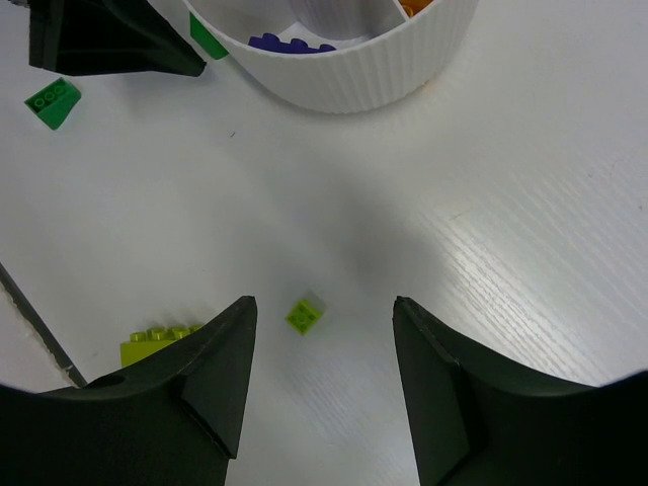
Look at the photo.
> From the camera's view, is it false that the green lego at (53, 103) is to the right of the gripper?
yes
> Should a centred tool travel towards or away from the right side of the frame to grab the green lego at (53, 103)?
away from
